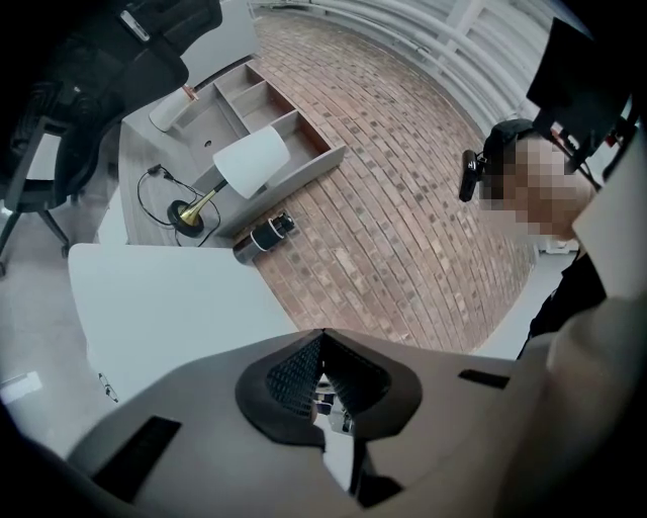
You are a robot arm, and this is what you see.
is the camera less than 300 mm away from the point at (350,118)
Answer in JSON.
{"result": false}

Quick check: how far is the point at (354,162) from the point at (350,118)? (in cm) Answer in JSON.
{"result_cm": 25}

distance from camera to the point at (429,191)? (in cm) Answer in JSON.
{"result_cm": 59}

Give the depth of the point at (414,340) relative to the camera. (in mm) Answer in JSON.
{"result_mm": 624}

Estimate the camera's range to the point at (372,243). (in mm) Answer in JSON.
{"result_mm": 613}

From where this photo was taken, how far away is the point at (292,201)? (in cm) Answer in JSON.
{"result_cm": 61}

